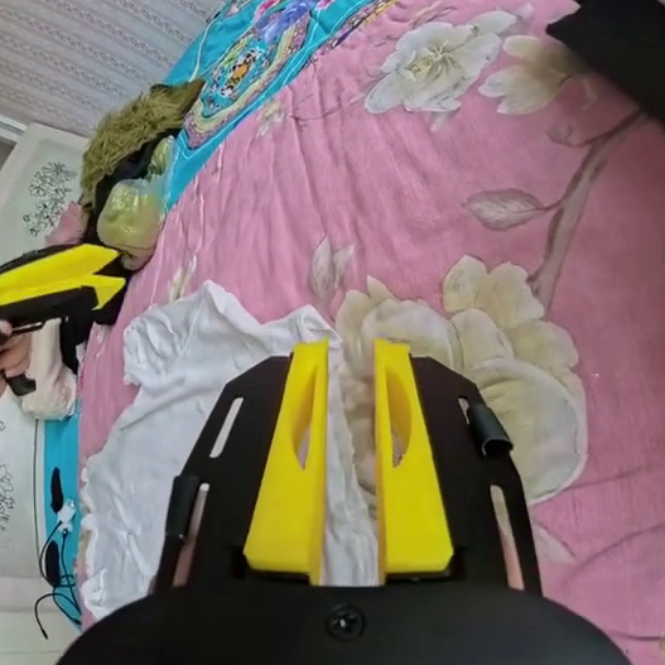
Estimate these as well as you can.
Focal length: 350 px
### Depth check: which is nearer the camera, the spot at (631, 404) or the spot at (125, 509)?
the spot at (631, 404)

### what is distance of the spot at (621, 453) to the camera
0.108 m

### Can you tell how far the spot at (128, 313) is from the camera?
0.543 m

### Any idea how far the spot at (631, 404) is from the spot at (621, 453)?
0.020 m

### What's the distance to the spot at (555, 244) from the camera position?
0.145 m

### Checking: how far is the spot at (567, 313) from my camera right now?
0.137 m

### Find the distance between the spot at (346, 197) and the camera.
0.245 m

